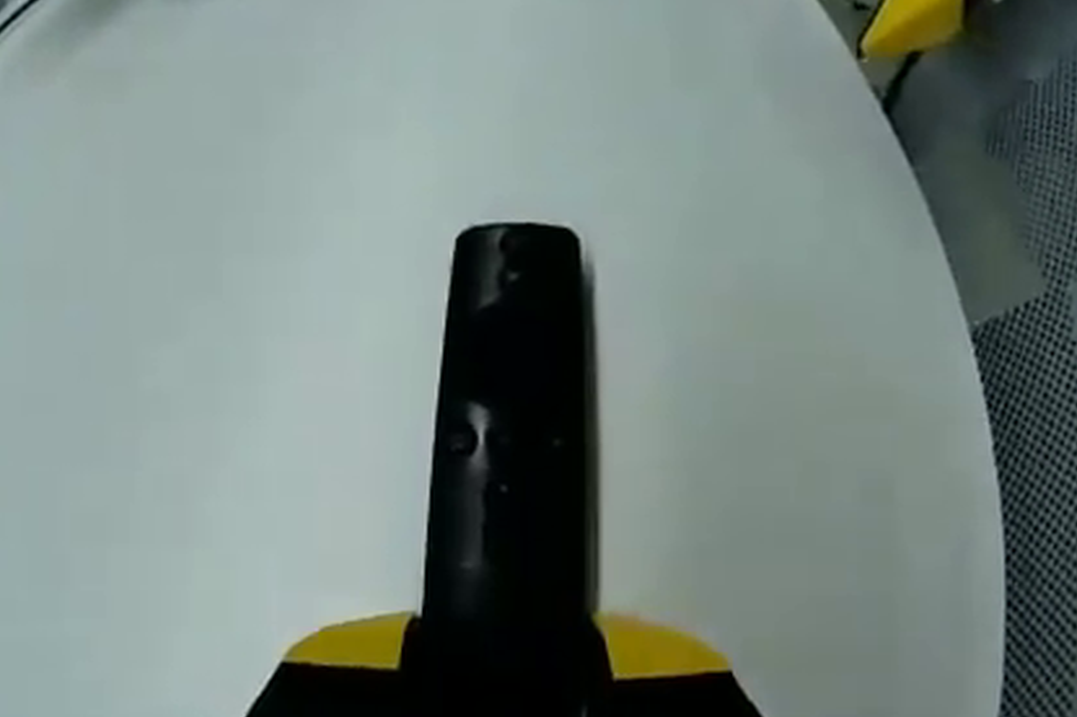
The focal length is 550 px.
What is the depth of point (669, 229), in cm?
17.5
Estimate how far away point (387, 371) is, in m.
0.155
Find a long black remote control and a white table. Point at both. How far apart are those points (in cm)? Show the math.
Long black remote control: pixel (508, 482), depth ≈ 11.5 cm
White table: pixel (172, 278), depth ≈ 17.5 cm
Offset across the image ≈ 13.8 cm
Depth offset = 17.5 - 11.5 = 6.0 cm
Total distance = √(offset across the image² + depth offset²) = √(13.8² + 6.0²) = 15.0 cm
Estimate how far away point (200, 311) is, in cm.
16.7
